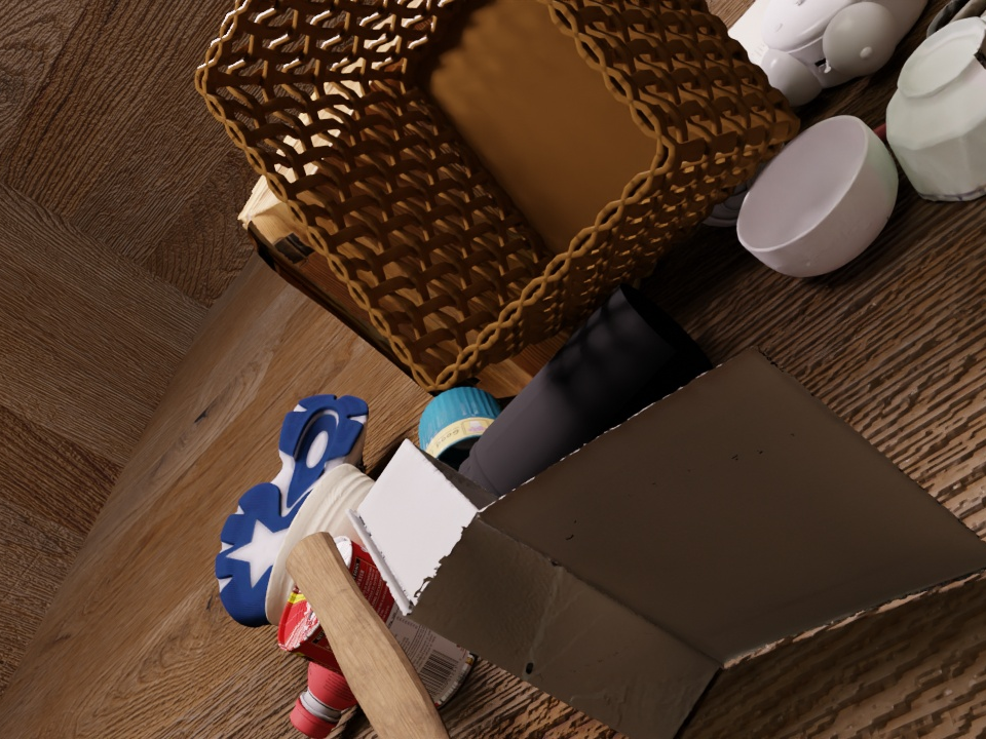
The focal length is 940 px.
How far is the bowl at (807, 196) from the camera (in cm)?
60.0
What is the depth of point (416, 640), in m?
0.636
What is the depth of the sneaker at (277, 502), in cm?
96.2
